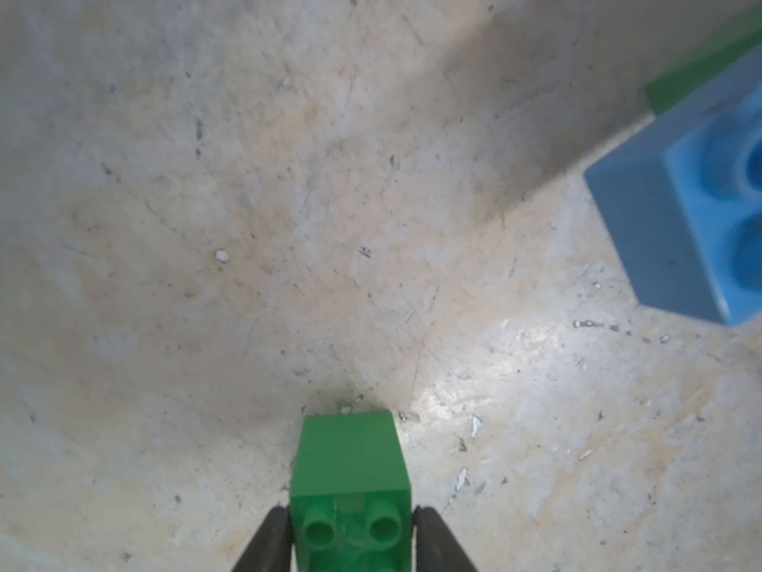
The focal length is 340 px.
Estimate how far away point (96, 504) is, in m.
0.128
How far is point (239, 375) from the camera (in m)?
0.116
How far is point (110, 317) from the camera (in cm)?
11.1
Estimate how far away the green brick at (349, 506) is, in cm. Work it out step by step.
Actual span ≈ 3.0 cm
Edges: (290, 509), (410, 503)
Span in pixels = √((410 − 290)² + (509 − 503)²) = 120 px
Depth = focal length × actual span / span in pixels = 340 × 3.0 / 120 = 8.5 cm
